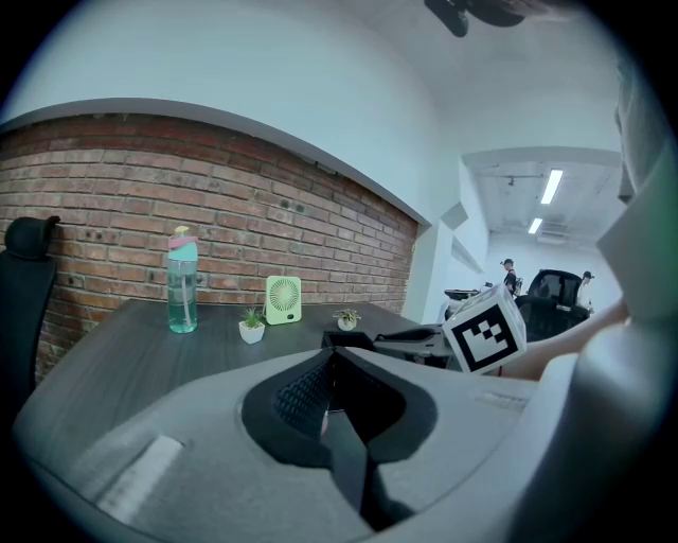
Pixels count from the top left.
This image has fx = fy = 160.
<question>Need to know if pixel <220, 275> is further from the camera than the pen holder at <348, 342>.</question>
<answer>Yes.</answer>
<question>Now determine: pixel <444, 169> or pixel <471, 311>, which is farther from the camera?</question>
<answer>Pixel <444, 169>.</answer>
<question>What's the depth of pixel <211, 265> in this frame?</question>
<answer>Roughly 511 mm.</answer>
<question>quick q: pixel <428, 307> under 2000 mm from the cam?</question>
<answer>Yes.</answer>
